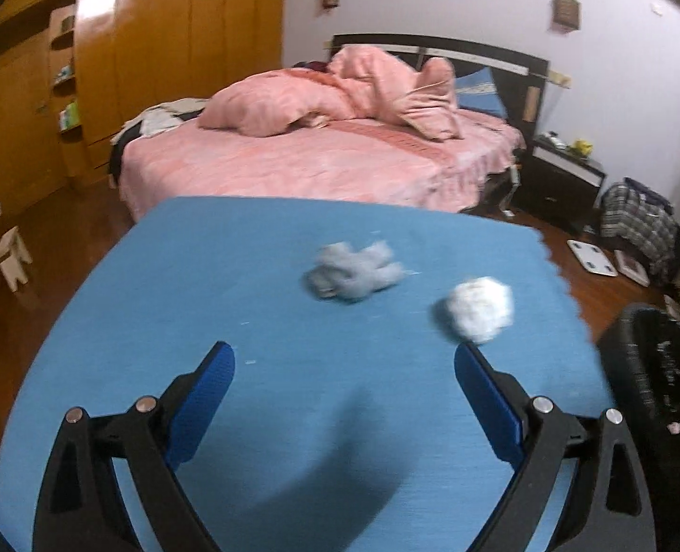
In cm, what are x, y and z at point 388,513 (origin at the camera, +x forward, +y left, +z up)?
(12.4, -2.7, -13.7)

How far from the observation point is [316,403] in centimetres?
18.1

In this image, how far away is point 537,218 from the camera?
1490 millimetres

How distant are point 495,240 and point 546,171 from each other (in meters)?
1.514

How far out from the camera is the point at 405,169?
673 millimetres

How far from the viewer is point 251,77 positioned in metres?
1.070

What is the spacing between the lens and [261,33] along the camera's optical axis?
2.313 metres

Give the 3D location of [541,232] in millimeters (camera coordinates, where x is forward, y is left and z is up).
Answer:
(1364, -1152, 243)

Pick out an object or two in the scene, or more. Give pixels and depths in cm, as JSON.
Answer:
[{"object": "white paper ball", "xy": [480, 308], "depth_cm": 20.2}, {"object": "grey crumpled wad", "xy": [353, 272], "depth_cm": 22.8}]

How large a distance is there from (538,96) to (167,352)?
2222mm

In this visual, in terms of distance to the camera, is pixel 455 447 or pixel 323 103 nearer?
pixel 455 447

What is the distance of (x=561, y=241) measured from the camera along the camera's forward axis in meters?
1.313

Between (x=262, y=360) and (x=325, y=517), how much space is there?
0.398 ft

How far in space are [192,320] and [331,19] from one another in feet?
10.331

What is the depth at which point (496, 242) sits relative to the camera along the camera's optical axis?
13.24 inches

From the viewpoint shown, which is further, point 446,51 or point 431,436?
point 446,51

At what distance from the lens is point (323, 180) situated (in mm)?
572

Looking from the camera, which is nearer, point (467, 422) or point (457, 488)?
point (457, 488)
